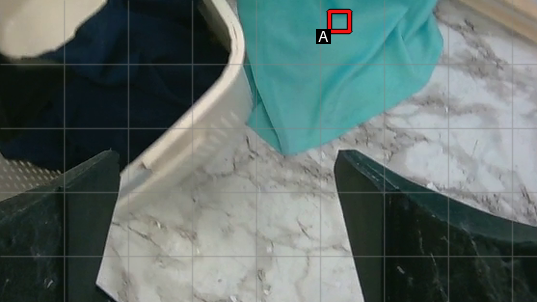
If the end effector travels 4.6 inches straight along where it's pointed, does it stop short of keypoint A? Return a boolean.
True
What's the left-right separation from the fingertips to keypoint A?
4.8 inches right
